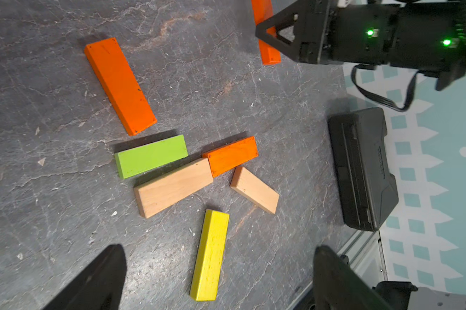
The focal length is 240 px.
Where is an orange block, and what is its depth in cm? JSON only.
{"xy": [104, 54], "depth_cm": 22.5}
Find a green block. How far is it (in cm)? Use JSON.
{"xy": [137, 160], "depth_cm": 23.5}
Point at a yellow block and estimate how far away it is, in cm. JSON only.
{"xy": [212, 239], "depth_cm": 27.9}
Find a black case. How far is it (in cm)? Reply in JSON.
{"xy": [368, 190], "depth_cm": 47.8}
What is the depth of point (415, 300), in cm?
34.4
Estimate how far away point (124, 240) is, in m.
0.229
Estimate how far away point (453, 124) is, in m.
0.505
